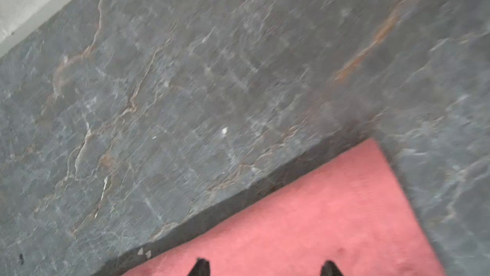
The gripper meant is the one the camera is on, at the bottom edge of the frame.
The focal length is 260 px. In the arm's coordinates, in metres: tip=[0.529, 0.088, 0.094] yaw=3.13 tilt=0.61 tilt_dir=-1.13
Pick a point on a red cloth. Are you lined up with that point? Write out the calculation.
Red cloth: at (340, 215)
Spot straight below the gripper: (295, 217)
Offset right in the picture: about 0.027 m
Offset up in the picture: about 0.003 m
Picture right, in the arm's axes = (cos(yaw), sin(yaw)) = (cos(3.13), sin(3.13)) = (-1.000, 0.012)
Picture up, in the arm's axes = (-sin(yaw), cos(yaw)) = (-0.012, -1.000)
Move = offset right * picture right + offset up * picture up = 0.027 * (-1.000, 0.012) + 0.003 * (-0.012, -1.000) = (-0.027, -0.003) m
Goal = tip + move = (0.529, 0.088) + (-0.027, -0.003) = (0.502, 0.085) m
Length of the move = sqrt((-0.027)^2 + (-0.003)^2) = 0.027 m
Lined up (within 0.02 m)? 0.027 >= 0.02, so no
